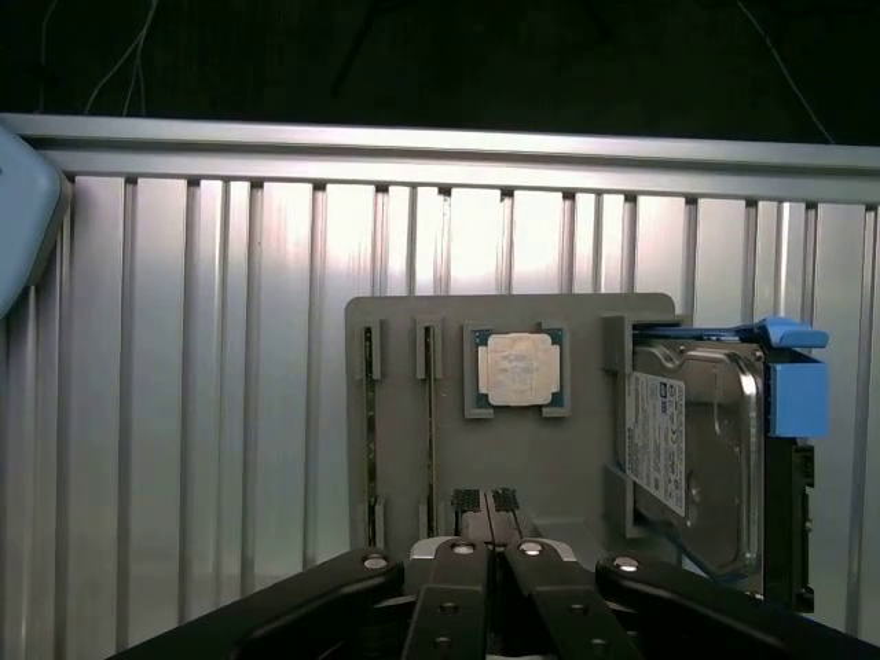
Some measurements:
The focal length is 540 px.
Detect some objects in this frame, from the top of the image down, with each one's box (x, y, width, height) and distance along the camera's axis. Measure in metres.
gray plastic tray: [345, 294, 330, 263], 0.338 m
light blue plastic object: [638, 316, 190, 33], 0.189 m
silver hard drive: [616, 340, 148, 239], 0.236 m
light blue plastic object: [769, 360, 60, 77], 0.188 m

